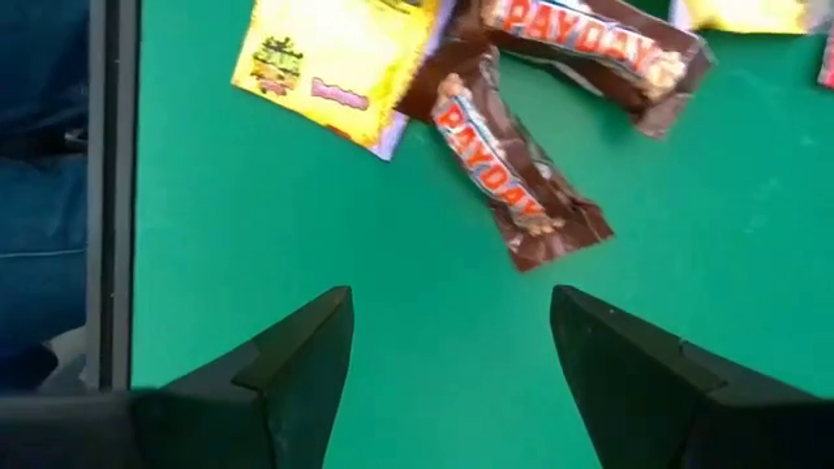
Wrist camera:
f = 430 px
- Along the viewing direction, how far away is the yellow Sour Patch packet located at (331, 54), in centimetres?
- The yellow Sour Patch packet located at (331, 54) sits about 17.1 centimeters away.
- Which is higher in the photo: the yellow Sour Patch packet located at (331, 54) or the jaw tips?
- In the photo, the yellow Sour Patch packet located at (331, 54) appears higher than the jaw tips.
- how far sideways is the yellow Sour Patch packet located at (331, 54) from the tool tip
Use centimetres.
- That's 4.5 centimeters left.
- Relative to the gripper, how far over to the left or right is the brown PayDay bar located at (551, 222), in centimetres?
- 4.5 centimeters right to line up with the brown PayDay bar located at (551, 222).
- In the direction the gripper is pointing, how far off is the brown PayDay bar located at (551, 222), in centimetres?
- I'd say 6.8 centimeters.
